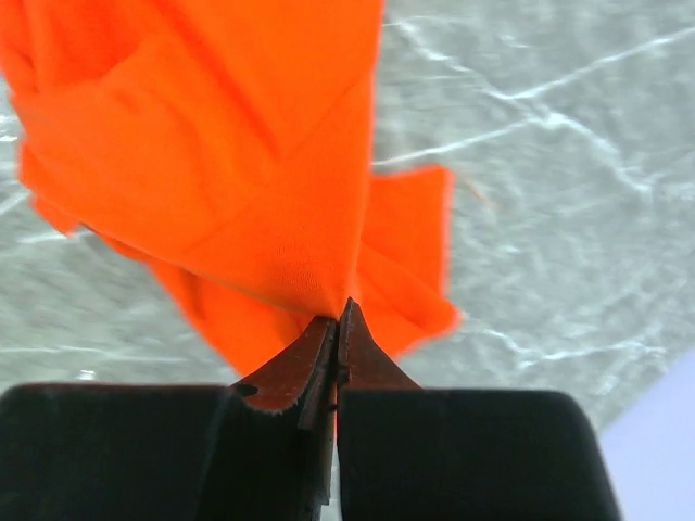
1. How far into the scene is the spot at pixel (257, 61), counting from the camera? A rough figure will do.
0.21 metres.
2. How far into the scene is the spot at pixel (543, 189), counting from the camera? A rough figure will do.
0.34 metres.
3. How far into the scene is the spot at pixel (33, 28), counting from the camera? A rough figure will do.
0.18 metres.
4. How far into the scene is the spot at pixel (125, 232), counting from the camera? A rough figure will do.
0.20 metres.
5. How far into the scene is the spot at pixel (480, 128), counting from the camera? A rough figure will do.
0.30 metres.
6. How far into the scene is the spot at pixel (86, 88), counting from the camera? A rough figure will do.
0.19 metres.
